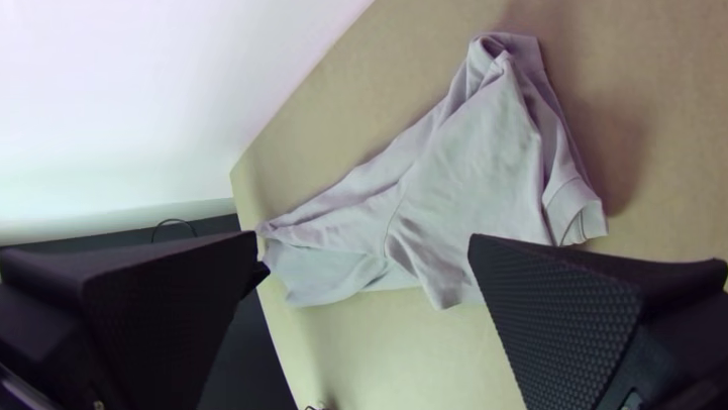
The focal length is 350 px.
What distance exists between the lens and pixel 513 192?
0.241 meters

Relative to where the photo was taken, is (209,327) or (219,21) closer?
(209,327)

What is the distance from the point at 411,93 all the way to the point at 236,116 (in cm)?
40.7

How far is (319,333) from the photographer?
2.077ft

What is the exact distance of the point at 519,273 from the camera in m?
0.082

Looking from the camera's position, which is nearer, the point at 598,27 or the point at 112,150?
the point at 598,27

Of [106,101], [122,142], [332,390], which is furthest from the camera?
[332,390]

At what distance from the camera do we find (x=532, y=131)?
20.6 centimetres

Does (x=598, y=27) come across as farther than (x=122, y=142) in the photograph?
No

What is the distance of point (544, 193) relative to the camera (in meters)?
0.214

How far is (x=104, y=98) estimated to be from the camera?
1.309 ft

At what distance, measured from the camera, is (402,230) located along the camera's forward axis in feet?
1.149

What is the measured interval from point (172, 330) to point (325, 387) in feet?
2.365

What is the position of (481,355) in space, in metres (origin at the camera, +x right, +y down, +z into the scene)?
(0.118, 0.158, 0.319)

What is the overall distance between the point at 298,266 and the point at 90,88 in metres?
0.442

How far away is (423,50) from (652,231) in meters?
0.255

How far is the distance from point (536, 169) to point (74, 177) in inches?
36.97

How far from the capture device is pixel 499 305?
0.093 m

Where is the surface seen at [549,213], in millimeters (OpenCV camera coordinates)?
(126, 10, 214)

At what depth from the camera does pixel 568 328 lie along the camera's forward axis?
0.061 m

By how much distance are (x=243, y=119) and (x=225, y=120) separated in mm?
36

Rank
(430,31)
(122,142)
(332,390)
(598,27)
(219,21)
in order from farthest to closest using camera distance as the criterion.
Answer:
(332,390) > (122,142) > (219,21) > (430,31) > (598,27)

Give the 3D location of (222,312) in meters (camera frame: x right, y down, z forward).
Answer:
(-0.039, 0.031, 0.088)
